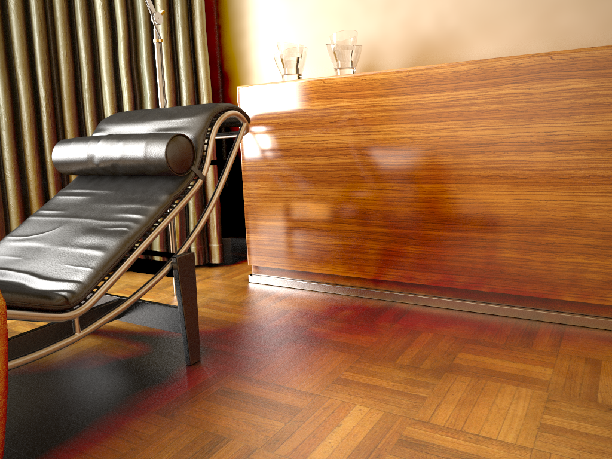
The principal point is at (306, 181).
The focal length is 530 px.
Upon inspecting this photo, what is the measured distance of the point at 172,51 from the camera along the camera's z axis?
2691 millimetres

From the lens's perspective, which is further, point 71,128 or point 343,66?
point 71,128

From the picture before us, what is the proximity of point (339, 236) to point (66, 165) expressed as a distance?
41.7 inches

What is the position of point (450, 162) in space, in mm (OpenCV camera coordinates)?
(518, -71, 1888)

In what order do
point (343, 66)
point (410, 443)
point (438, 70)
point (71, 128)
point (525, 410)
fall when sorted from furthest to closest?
point (71, 128)
point (343, 66)
point (438, 70)
point (525, 410)
point (410, 443)

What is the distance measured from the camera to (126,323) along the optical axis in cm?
199

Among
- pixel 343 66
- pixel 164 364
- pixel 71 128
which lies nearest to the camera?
pixel 164 364

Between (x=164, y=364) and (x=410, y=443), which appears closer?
(x=410, y=443)

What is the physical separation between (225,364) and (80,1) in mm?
1930

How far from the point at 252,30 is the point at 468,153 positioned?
1.46m

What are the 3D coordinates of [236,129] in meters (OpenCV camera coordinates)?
(-0.39, -0.29, 2.93)

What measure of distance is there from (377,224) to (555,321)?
70cm

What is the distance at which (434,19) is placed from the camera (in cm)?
230

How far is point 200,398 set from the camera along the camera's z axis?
1395 millimetres

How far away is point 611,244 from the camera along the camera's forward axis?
1656mm

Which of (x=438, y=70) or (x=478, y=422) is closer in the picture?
(x=478, y=422)

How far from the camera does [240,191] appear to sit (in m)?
2.96

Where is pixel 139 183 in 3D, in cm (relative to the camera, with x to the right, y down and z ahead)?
(-54, 1, 170)

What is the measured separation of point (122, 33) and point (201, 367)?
1750 millimetres

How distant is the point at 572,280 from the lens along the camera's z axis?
1.72 m

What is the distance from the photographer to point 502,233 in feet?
5.98

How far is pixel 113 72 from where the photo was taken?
2.65 metres

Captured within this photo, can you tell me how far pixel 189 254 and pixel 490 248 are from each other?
1.03 meters
